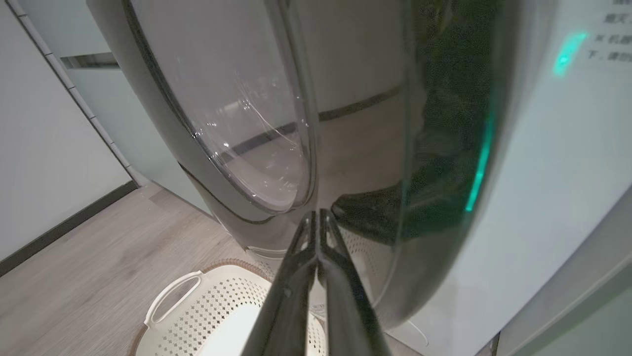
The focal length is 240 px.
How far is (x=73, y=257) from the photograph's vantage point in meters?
0.77

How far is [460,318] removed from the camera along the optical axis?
268mm

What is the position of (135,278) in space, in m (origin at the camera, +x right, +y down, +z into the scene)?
(-0.509, 0.281, 0.668)

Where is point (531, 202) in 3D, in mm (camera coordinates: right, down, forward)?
(139, 15, 151)

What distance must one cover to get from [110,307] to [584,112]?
906mm

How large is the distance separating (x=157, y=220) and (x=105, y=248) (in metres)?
0.17

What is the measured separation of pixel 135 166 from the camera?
3.047ft

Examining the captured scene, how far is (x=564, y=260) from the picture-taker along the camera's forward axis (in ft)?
0.53

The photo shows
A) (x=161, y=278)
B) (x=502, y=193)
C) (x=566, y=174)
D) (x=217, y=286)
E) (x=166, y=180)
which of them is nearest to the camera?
(x=566, y=174)

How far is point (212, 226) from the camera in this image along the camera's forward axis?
786mm

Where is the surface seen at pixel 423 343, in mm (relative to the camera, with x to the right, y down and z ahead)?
(165, 250, 362)

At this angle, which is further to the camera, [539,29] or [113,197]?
[113,197]

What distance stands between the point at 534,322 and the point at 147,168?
0.99 meters

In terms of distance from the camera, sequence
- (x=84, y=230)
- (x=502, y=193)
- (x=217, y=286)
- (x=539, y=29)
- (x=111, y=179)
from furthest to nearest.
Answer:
(x=111, y=179)
(x=84, y=230)
(x=217, y=286)
(x=502, y=193)
(x=539, y=29)

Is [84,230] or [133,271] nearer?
[133,271]

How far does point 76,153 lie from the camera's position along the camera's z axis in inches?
33.08

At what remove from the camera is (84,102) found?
0.79m

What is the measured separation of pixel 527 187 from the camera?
0.15 meters

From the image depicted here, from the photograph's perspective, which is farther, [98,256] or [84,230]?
[84,230]

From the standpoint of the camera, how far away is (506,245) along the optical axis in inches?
7.09

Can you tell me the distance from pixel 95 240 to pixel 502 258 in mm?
1129

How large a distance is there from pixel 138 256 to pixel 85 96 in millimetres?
533

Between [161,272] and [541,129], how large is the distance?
0.83 metres
